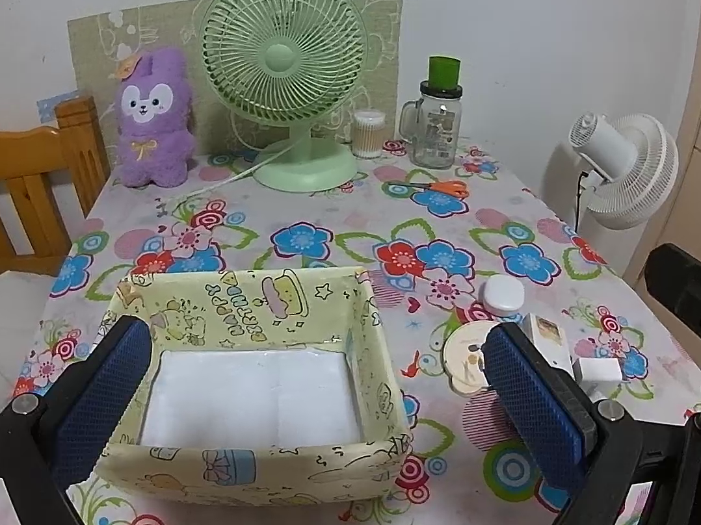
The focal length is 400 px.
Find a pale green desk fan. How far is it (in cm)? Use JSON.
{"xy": [284, 36], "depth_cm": 44.6}
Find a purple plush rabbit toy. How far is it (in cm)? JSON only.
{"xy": [154, 97], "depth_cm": 58.0}
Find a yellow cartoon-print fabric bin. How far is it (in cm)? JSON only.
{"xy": [259, 308], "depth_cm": 31.3}
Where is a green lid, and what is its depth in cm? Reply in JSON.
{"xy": [443, 68], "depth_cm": 58.8}
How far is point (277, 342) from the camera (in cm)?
33.0
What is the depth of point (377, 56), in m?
0.697
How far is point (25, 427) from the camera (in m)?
0.055
